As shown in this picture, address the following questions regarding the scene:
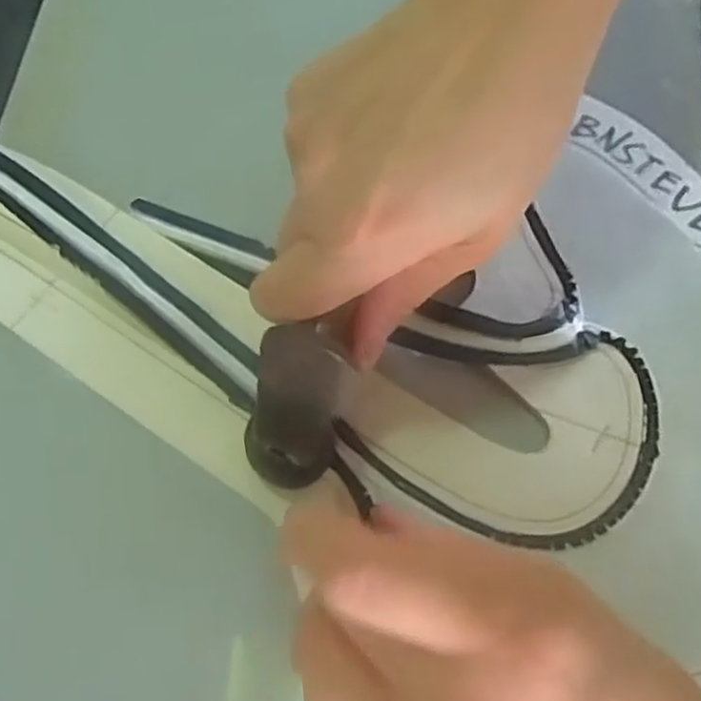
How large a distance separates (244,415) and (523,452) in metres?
0.096

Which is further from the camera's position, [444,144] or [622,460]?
[622,460]

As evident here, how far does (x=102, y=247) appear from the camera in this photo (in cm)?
26.7

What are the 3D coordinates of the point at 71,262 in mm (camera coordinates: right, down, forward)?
(-109, -34, 268)

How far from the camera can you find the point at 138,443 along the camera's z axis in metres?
0.253

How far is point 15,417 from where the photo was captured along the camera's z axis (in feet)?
0.811

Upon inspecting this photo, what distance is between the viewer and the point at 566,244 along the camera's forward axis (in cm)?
28.2

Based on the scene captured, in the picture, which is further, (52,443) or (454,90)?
(52,443)

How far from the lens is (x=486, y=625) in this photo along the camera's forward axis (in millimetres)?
164

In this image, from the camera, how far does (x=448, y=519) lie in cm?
25.0

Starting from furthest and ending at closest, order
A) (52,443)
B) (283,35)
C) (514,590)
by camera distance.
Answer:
(283,35) > (52,443) > (514,590)

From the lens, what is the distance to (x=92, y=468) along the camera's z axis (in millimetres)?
247

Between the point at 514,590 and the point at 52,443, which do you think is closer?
the point at 514,590

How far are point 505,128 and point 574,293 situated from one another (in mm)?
91

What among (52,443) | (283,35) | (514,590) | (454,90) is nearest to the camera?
(514,590)

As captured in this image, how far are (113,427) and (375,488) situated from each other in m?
0.095

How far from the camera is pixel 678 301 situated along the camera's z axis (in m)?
0.281

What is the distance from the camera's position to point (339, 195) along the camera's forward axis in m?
0.201

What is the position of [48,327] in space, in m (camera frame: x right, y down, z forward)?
(-0.114, -0.009, 0.260)

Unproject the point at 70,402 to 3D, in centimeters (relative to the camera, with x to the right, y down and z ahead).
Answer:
(-10.2, 1.9, 25.2)

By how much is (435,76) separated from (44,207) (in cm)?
15.8

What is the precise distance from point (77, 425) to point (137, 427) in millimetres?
22

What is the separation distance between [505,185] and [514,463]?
99 millimetres
